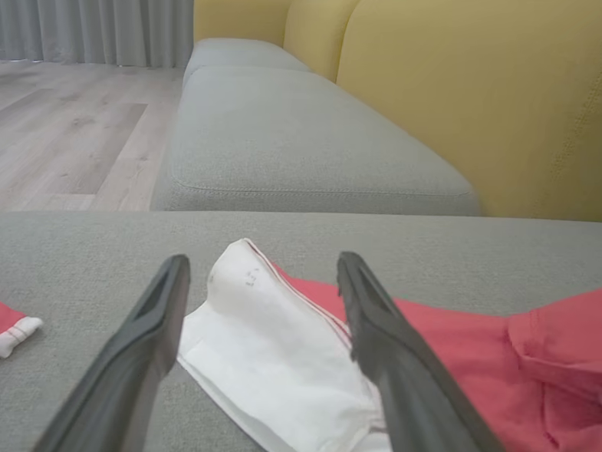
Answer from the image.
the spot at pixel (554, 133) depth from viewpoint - 61.4 centimetres.
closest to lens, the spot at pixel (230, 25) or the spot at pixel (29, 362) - The spot at pixel (29, 362).
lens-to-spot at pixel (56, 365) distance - 21.1 centimetres.
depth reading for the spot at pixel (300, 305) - 23.0 centimetres.
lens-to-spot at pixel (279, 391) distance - 20.3 centimetres.
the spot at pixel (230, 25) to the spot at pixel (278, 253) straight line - 263.0 centimetres.
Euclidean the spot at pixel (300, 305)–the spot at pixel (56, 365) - 15.4 centimetres.
